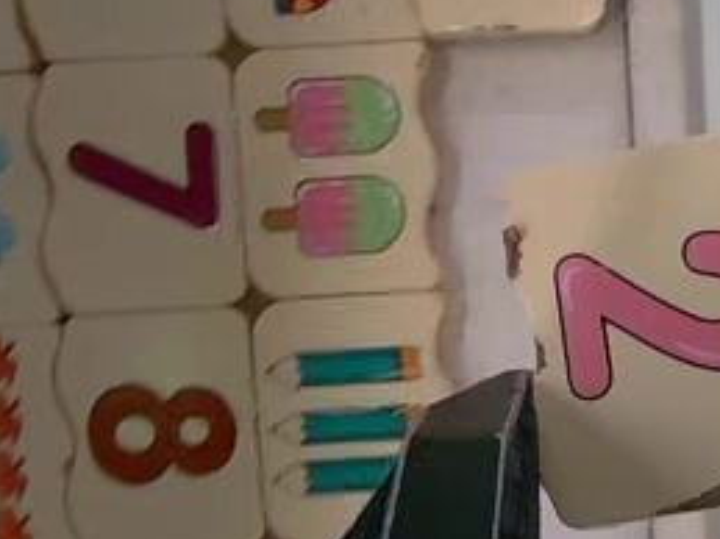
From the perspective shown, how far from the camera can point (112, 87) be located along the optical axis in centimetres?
16.7

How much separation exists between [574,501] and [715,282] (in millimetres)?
24

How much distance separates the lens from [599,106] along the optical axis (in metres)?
0.157

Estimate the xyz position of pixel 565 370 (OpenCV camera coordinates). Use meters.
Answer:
(0.019, 0.009, 0.097)

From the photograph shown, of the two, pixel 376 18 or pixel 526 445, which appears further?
pixel 376 18

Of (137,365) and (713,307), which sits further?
(137,365)

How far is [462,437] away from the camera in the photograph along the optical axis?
0.084m

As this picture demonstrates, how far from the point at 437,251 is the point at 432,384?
0.019 metres

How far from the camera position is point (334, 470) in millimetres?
162

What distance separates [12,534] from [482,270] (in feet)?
0.259

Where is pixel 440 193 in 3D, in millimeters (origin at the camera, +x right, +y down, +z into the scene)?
(12, -11, 160)

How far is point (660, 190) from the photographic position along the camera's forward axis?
100mm

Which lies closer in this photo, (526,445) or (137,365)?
(526,445)

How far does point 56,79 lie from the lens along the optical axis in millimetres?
169

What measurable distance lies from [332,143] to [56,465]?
6.2 centimetres

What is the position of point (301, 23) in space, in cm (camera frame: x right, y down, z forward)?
(-0.8, -3.5, 16.3)

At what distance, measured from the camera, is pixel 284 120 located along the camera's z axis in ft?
0.535

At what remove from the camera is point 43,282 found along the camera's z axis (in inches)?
6.68

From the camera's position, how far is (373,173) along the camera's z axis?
0.529 ft

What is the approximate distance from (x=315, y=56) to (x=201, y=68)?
0.016m
